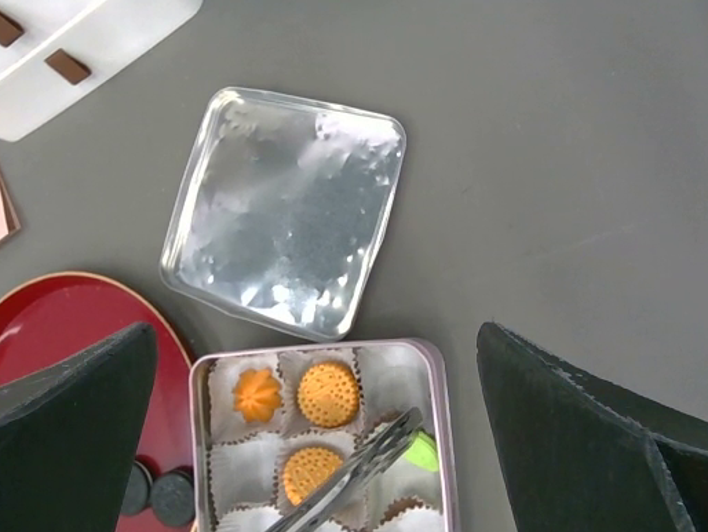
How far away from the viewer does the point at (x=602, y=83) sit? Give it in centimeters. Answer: About 39.2 cm.
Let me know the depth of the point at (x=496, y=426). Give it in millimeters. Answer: 136 mm or so.
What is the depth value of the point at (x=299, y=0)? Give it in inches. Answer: Its depth is about 18.4 in.
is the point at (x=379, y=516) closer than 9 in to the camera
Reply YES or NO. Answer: NO
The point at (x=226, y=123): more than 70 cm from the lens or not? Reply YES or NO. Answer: NO
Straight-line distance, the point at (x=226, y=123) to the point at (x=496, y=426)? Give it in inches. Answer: About 16.0 in.
